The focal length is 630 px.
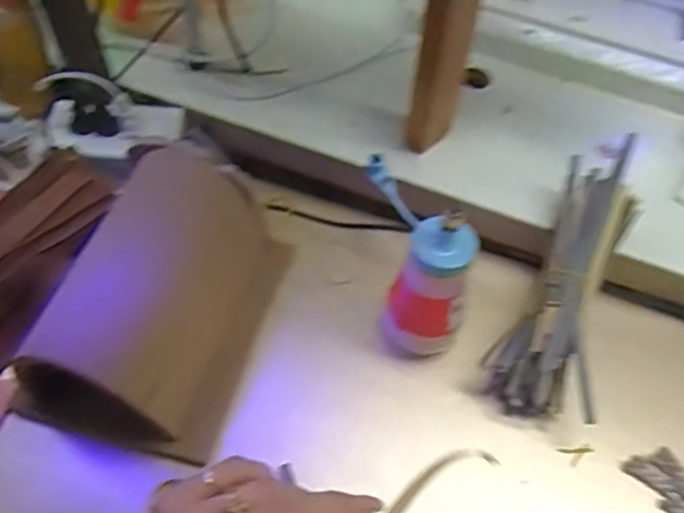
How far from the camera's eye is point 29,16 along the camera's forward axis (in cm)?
60.2

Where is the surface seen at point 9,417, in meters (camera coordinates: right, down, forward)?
(-0.251, 0.122, 0.481)

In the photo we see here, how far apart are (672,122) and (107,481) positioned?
0.626 metres

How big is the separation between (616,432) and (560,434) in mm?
47

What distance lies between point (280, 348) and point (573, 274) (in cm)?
25.0

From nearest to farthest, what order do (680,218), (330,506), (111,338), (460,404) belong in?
1. (330,506)
2. (111,338)
3. (460,404)
4. (680,218)

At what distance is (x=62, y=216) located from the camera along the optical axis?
1.730 ft

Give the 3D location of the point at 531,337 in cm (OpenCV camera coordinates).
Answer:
(14.9, 6.4, 48.6)

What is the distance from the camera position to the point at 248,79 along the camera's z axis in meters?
0.651

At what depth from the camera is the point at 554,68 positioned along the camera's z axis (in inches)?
26.73

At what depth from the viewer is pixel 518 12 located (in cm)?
70.0

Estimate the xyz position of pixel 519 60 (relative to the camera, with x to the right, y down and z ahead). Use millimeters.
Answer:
(194, -213, 678)

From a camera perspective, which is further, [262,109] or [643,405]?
[262,109]

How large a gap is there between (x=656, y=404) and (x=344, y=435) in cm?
26.7

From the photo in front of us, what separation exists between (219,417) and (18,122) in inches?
13.83

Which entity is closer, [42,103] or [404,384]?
[404,384]

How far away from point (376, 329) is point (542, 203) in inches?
8.31

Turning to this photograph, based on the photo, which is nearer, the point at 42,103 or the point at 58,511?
the point at 58,511

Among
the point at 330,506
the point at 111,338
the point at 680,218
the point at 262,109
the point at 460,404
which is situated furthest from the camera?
the point at 262,109

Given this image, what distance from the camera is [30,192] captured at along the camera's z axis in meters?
0.537

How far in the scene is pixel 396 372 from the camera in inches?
20.82

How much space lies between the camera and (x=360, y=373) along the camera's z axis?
52.6 cm

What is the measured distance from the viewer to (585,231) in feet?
1.697
